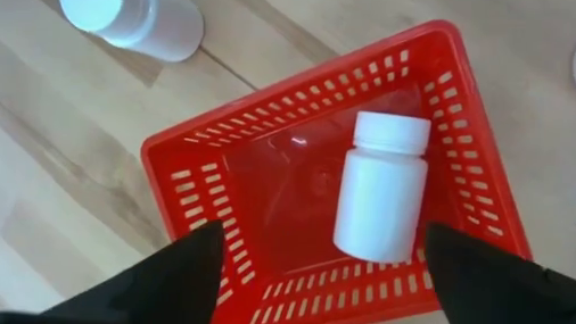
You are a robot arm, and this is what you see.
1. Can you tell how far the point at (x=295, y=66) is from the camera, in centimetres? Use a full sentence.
From where the picture was taken, the point at (x=295, y=66) is about 21.5 cm away.
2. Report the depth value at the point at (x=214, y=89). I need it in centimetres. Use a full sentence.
The point at (x=214, y=89) lies at roughly 23.0 cm from the camera.
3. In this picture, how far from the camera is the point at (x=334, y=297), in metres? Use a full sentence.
Measured from the camera, the point at (x=334, y=297) is 0.183 m away.
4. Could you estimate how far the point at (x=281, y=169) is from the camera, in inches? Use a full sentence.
Looking through the camera, the point at (x=281, y=169) is about 8.7 in away.
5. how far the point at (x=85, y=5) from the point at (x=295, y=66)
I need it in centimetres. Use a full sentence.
The segment joining the point at (x=85, y=5) and the point at (x=295, y=66) has a length of 10.8 cm.
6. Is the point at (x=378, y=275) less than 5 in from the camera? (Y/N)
N
